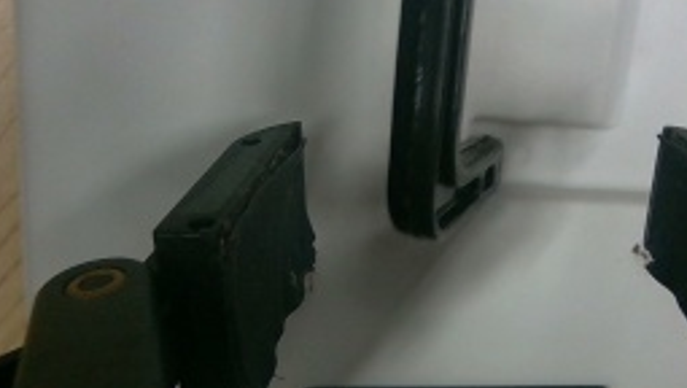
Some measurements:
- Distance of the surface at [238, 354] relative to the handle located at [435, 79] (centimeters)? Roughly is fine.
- ~4 centimeters
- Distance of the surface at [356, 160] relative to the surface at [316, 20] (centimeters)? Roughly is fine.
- ~3 centimeters
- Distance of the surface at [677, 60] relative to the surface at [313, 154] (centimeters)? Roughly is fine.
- ~8 centimeters
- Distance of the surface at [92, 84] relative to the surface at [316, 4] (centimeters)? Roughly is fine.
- ~4 centimeters
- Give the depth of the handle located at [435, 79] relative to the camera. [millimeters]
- I'd say 70 millimeters.
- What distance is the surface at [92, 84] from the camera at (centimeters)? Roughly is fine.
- It's about 11 centimeters away.
